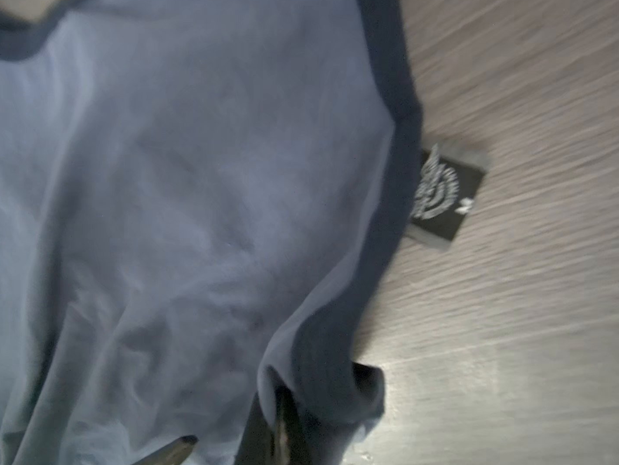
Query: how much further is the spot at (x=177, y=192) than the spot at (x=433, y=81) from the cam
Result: 2.0 centimetres.
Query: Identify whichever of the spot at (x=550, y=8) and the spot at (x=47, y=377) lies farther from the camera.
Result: The spot at (x=47, y=377).
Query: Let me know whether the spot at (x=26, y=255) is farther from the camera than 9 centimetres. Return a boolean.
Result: True
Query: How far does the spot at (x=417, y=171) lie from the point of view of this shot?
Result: 13.8 centimetres.
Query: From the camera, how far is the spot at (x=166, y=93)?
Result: 14.4 centimetres.
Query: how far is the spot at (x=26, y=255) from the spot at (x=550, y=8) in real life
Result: 32.1 centimetres.
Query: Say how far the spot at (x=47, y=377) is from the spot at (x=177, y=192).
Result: 19.4 centimetres.
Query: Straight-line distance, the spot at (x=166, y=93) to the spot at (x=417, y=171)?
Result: 12.8 centimetres.
